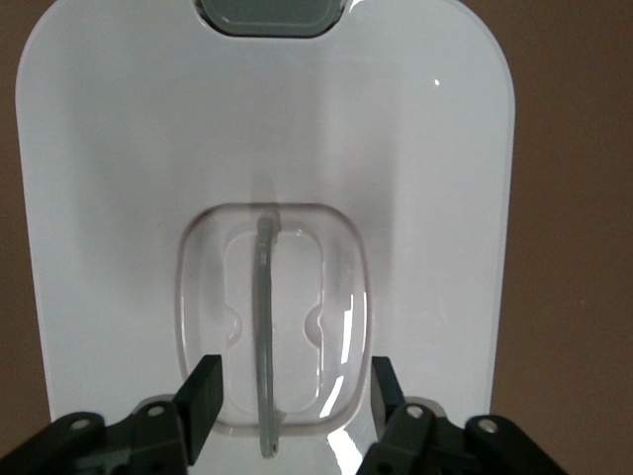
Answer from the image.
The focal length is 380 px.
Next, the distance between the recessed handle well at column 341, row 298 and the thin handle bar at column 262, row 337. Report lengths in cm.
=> 4.5 centimetres.
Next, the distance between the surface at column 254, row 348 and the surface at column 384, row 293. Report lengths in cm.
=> 7.1 centimetres.
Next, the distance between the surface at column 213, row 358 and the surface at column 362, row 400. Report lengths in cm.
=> 8.8 centimetres.
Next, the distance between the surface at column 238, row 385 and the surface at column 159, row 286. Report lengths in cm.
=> 6.6 centimetres.
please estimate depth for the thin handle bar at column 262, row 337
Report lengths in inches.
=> 7.6 inches.
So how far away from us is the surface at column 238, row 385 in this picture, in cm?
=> 20.0 centimetres.
